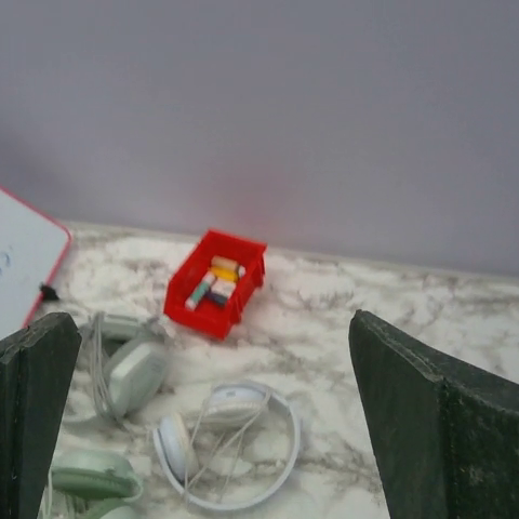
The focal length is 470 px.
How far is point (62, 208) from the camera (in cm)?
104.6
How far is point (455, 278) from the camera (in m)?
0.828
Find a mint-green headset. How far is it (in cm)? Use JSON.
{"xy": [92, 475], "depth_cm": 56.9}
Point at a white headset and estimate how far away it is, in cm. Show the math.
Pixel: (239, 400)
Edge pixels: (171, 483), (296, 412)
Span in the image = √((296 - 171)² + (483 - 412)²) = 144 px
Physical span ≈ 19.5 cm
Depth = focal length · physical span / span in the image = 470 · 19.5 / 144 = 63.6 cm
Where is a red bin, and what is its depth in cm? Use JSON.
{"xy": [210, 319], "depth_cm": 76.6}
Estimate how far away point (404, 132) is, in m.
0.682
